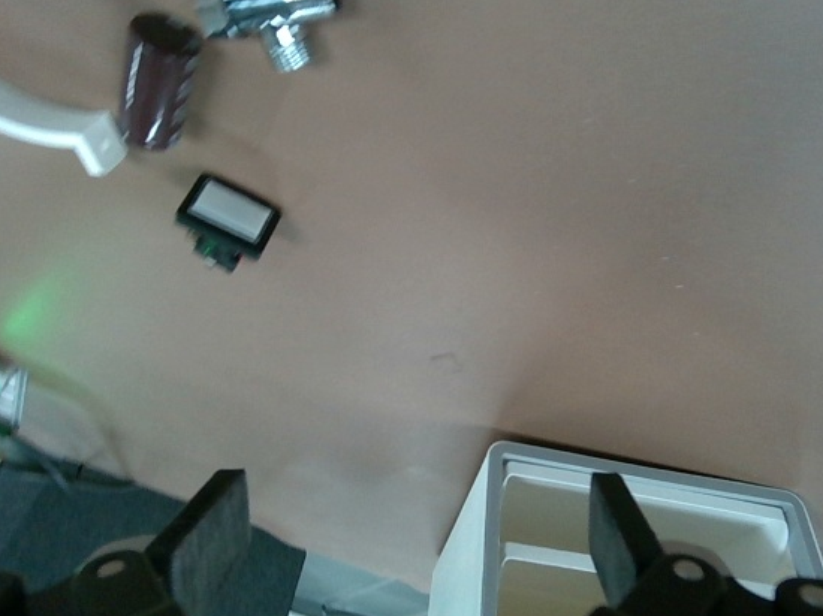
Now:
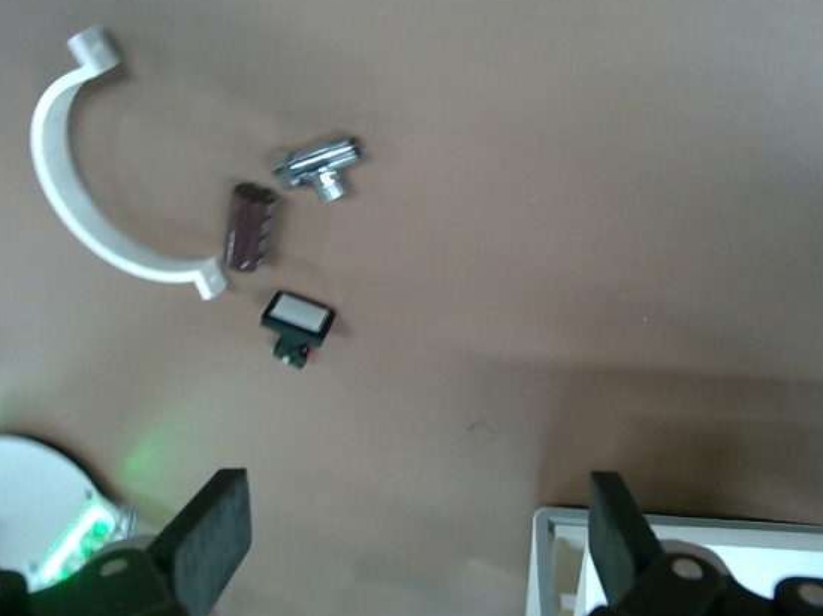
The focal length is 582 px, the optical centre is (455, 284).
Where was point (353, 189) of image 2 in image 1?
[324, 54]
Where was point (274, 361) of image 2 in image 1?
[195, 258]
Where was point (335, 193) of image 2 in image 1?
[296, 61]
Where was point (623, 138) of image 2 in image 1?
[746, 57]
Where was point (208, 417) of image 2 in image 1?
[110, 299]
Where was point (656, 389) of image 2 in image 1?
[662, 355]
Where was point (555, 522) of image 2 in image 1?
[511, 459]
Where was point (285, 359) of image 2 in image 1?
[209, 260]
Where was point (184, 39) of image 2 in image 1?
out of view
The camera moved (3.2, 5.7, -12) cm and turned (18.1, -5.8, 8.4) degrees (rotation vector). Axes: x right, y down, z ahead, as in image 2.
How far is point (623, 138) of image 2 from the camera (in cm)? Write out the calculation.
In image 1: (746, 57)
Lens distortion: small
Without the rotation = (746, 57) rotated by (-18.1, 5.8, -8.4) degrees = (774, 202)
Shift in x = 774 - 623 = 151 px
Pixels from centre = 774 - 455 = 319 px
Depth = (focal length · move right - pixels from centre · move ahead) / shift = (582 · 3.2 - 319 · (-12)) / 151 = (1862.4 - (-3828)) / 151 = 5690.4 / 151 = 37.7 cm
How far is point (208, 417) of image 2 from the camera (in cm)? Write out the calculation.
In image 1: (110, 299)
Lens distortion: small
Without the rotation = (110, 299) rotated by (-18.1, 5.8, -8.4) degrees = (184, 533)
Shift in y = 533 - 417 = 116 px
Pixels from centre = 533 - 284 = 249 px
Depth = (focal length · move down - pixels from centre · move ahead) / shift = (582 · 5.7 - 249 · (-12)) / 116 = (3317.4 - (-2988)) / 116 = 6305.4 / 116 = 54.4 cm
